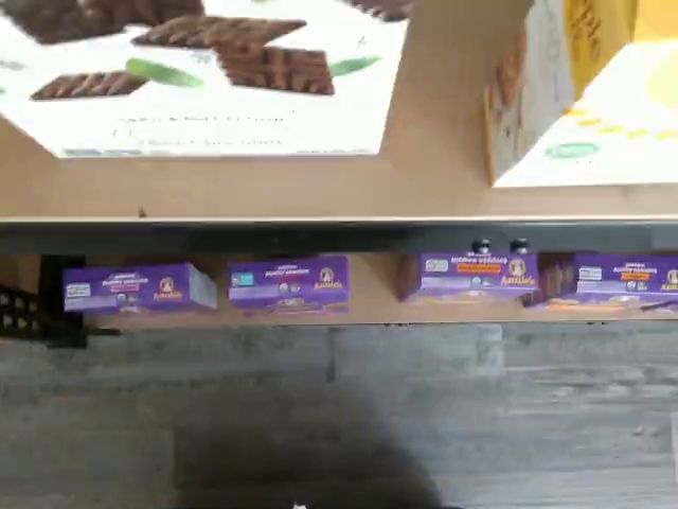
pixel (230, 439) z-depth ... 981 mm.
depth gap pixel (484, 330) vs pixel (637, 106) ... 815 mm.
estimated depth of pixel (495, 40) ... 301 mm.
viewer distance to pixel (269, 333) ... 1009 mm.
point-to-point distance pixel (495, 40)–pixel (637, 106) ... 121 mm.
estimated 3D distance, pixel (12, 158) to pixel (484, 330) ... 824 mm.
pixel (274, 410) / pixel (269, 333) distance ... 119 mm.
